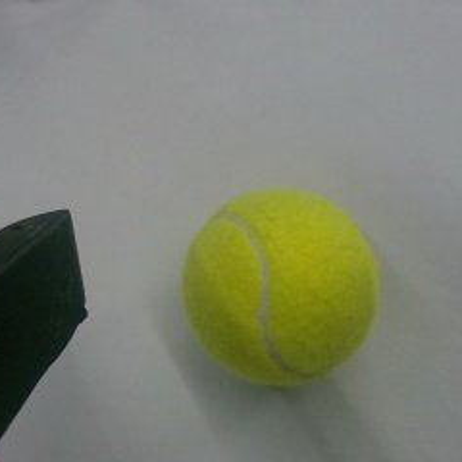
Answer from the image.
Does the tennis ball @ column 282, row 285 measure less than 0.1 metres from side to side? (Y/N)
Y

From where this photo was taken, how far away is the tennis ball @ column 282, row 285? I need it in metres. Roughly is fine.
Somewhere near 0.11 metres.

